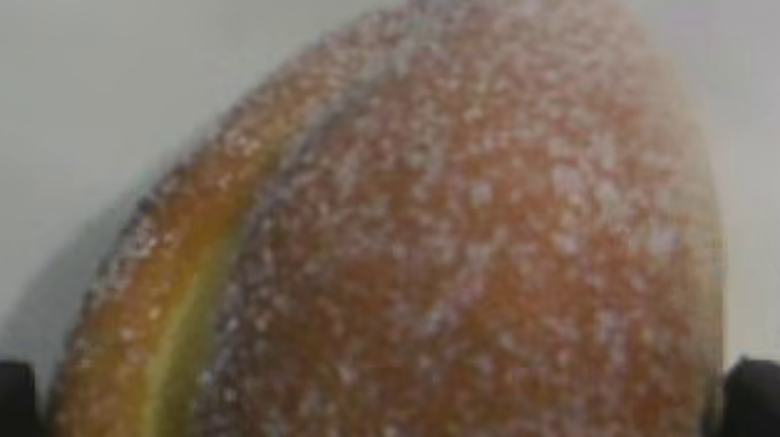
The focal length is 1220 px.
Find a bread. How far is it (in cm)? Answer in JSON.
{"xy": [388, 386], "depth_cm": 9.7}
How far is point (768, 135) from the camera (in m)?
0.16
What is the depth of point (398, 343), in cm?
9.8
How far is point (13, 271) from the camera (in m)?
0.16
